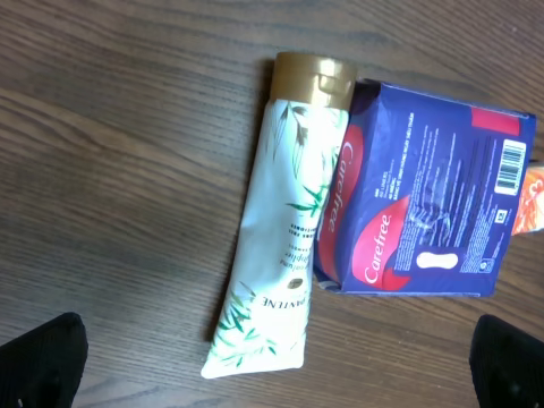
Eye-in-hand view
By what amount is point <229, 236> deeper than point <356, 177>? (in m) Digits only. 0.044
Which has the larger depth value, point <476, 100> or point <329, 187>? point <476, 100>
How long would a straight line from point <229, 236> to point <329, 187> be? (in m) Digits only. 0.077
How far off is point <170, 269> from whoever took this picture? (in m) Digits only. 0.243
Give me the depth of point <75, 209>. (in m) Digits only. 0.222
